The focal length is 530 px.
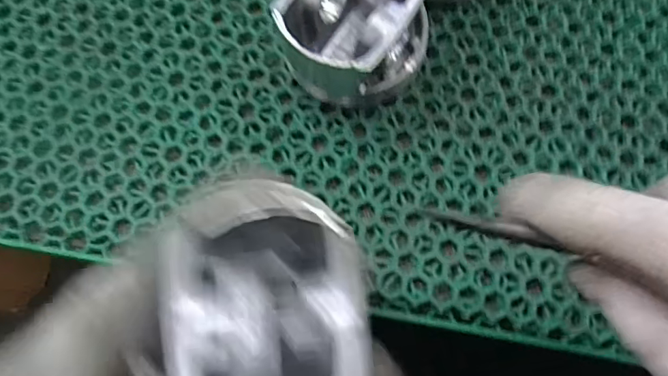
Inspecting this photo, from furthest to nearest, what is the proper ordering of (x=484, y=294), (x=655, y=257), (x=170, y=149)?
(x=170, y=149)
(x=484, y=294)
(x=655, y=257)

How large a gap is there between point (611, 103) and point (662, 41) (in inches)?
2.03

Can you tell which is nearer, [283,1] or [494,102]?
[283,1]

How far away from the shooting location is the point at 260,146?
10.77 inches

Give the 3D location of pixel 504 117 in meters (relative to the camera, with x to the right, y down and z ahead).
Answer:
(0.089, -0.037, 0.275)

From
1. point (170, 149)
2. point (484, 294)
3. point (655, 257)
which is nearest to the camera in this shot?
point (655, 257)

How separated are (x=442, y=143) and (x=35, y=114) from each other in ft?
0.694

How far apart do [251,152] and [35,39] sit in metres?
0.139

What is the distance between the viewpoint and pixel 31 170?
0.270 metres

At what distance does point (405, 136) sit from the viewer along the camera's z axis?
10.77 inches

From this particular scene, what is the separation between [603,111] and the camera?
275mm

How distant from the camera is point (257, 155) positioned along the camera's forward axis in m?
0.272

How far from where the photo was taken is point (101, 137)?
0.904 ft

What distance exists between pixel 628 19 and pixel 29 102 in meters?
0.327

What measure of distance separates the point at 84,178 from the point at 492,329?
210 millimetres

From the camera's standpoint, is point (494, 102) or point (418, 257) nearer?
point (418, 257)

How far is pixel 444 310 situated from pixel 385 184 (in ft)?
0.218

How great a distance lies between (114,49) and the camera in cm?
29.1

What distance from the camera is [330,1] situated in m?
0.267

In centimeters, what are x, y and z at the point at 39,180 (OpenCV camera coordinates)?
(-14.6, -0.4, 26.8)

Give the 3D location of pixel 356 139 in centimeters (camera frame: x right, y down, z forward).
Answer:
(1.2, -2.5, 27.3)

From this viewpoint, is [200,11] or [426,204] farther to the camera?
[200,11]

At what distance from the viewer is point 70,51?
291mm
